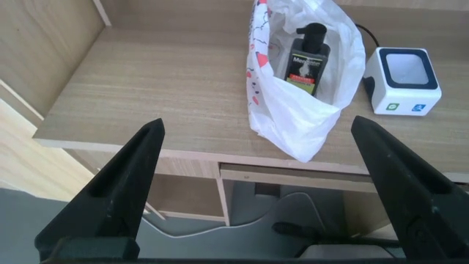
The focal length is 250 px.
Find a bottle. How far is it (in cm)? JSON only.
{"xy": [310, 51], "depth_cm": 37.7}
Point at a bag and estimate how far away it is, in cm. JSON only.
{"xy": [294, 118], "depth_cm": 31.7}
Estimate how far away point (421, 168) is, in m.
0.092
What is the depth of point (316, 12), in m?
0.487
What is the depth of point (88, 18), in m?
0.534
